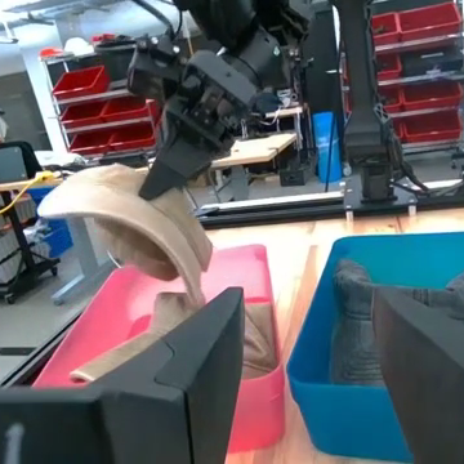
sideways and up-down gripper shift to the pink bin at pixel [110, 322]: 19.6 cm left, then 19.9 cm down
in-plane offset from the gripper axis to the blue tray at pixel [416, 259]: 15.3 cm right, then 13.3 cm down
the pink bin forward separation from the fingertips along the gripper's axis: 31.4 cm
